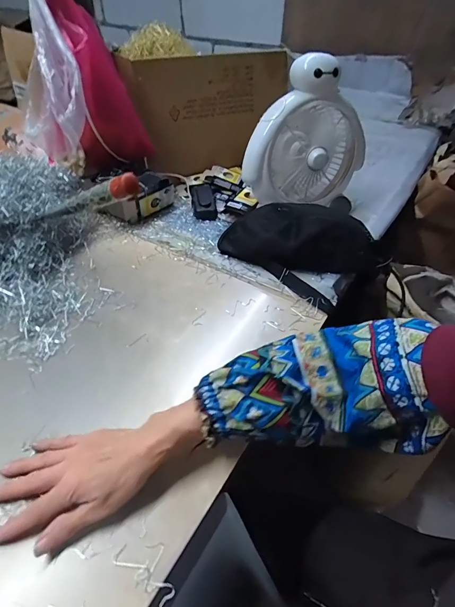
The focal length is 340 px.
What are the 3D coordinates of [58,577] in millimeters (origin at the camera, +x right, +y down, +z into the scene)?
(-146, 238, 297)

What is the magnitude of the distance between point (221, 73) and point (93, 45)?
0.252 meters

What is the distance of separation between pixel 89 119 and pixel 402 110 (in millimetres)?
1139

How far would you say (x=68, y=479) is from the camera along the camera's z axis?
32.6 centimetres

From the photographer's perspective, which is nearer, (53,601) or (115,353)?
(53,601)

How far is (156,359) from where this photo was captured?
47.5 centimetres

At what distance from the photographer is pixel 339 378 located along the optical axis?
12.96 inches

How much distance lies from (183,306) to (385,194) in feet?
1.928

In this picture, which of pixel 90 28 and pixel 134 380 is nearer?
pixel 134 380

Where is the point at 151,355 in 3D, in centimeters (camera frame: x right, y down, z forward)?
(-10.6, 7.3, 47.8)

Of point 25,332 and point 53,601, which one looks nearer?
point 53,601

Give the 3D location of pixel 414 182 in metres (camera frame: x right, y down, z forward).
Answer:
(0.495, -0.319, 0.906)

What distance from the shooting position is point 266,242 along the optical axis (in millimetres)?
573

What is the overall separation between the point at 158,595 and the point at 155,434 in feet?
0.421

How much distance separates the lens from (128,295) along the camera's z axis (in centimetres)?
54.7

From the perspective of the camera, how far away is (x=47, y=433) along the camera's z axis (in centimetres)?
38.9

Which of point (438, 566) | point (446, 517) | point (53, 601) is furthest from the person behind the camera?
point (446, 517)

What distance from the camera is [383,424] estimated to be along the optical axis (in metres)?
0.300

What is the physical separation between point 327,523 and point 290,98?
67.8 cm

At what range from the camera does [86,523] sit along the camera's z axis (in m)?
0.314

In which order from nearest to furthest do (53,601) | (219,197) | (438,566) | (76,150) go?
(53,601) < (438,566) < (76,150) < (219,197)

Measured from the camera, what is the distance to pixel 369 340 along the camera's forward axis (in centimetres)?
31.7

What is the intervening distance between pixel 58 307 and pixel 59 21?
464 mm
